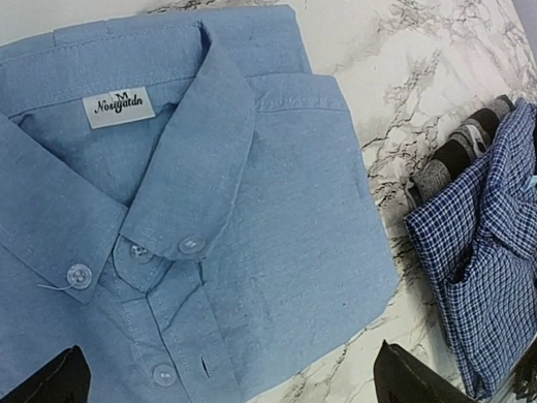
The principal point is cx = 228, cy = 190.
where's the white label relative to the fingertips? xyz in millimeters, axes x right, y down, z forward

(-52, -94, 68)

